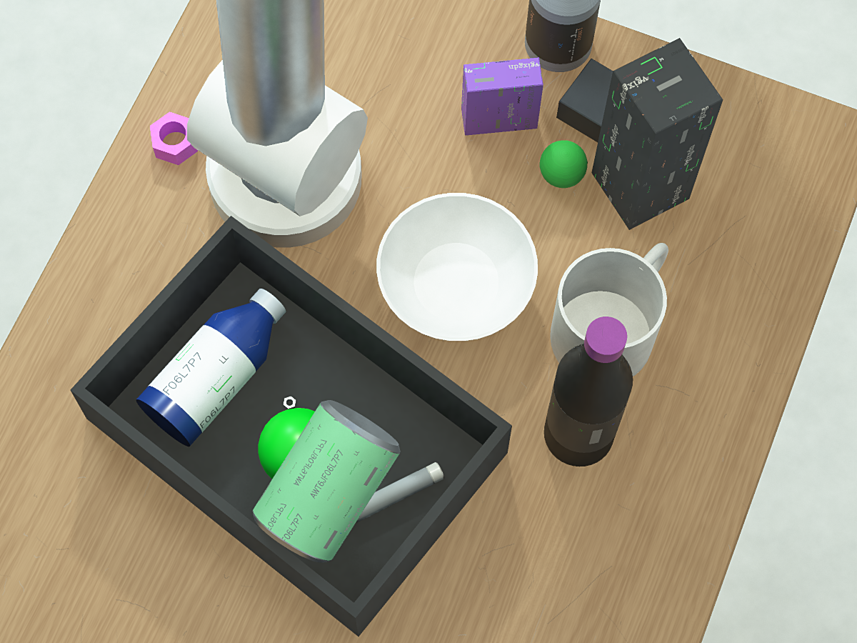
**Question:** Estimate how far from the lens the marker @ (403, 489) is. (Unit: m) Number only.
**Answer:** 1.43

**Question:** How far does the ball @ (563, 163) lie from the point of view of this shot in m? Number only.
**Answer:** 1.51

**Question:** What is the distance between the camera and the point at (261, 522) in m? Number only.
**Answer:** 1.34

**Question:** I'm wondering how far the ball @ (563, 163) is from the mug @ (614, 296). (Unit: m) Number only.
**Answer:** 0.12

**Question:** How far away from the viewer does the nut @ (168, 128) sit in m? Number only.
**Answer:** 1.56

**Question:** Estimate how far from the lens the mug @ (614, 296) is. (Unit: m) Number only.
**Answer:** 1.51

